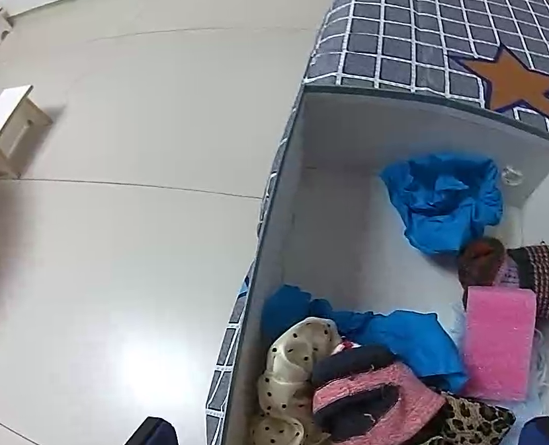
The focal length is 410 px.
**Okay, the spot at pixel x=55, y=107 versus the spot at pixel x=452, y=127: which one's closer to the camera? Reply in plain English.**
The spot at pixel x=452, y=127.

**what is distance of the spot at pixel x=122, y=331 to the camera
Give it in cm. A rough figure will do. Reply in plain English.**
It's about 90 centimetres away.

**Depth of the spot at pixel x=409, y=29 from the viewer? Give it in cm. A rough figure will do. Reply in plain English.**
Maybe 45 centimetres.

